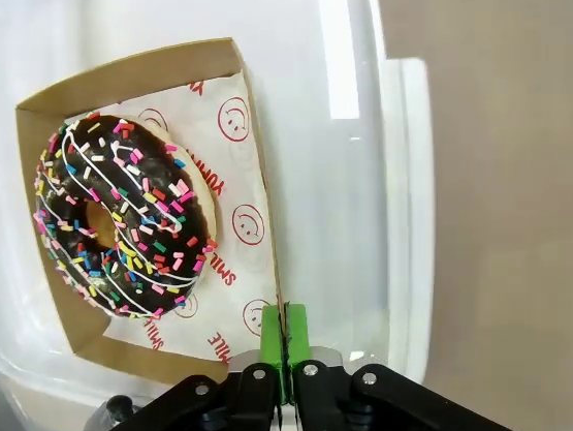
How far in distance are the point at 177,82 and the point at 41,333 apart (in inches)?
7.89

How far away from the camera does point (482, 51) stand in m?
0.151

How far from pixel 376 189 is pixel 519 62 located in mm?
100

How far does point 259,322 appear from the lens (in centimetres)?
17.6

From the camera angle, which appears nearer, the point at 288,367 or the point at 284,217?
the point at 288,367

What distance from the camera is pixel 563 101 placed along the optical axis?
15.0cm

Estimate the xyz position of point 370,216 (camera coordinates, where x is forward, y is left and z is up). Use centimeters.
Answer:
(16.4, -3.7, 0.0)

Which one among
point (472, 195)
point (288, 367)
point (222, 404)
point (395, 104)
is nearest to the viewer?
point (222, 404)

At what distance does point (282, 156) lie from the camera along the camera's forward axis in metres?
0.165

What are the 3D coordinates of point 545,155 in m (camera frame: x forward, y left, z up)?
(0.158, -0.133, 0.030)

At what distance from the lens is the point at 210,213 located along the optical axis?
0.484 feet

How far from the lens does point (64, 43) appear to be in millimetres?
166

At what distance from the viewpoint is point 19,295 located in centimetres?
21.2

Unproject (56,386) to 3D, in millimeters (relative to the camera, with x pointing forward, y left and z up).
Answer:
(206, 159, -119)

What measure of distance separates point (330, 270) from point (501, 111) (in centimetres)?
11.4

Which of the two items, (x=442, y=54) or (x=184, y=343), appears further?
(x=184, y=343)

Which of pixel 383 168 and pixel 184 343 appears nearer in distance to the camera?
pixel 383 168

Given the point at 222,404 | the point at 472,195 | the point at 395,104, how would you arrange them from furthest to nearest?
the point at 472,195 → the point at 395,104 → the point at 222,404

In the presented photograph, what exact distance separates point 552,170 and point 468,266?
6.9 cm

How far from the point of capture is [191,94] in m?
0.156

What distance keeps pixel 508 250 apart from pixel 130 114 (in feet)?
0.662

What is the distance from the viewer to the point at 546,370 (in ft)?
0.604

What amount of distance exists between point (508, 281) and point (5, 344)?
34.2 cm
